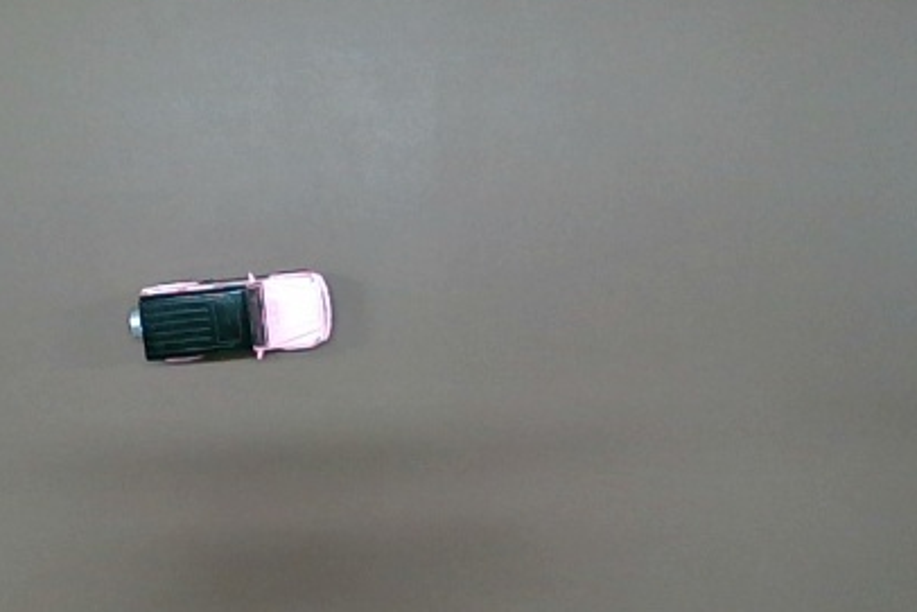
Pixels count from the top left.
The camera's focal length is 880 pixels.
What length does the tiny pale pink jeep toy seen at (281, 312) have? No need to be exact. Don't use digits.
thirteen centimetres

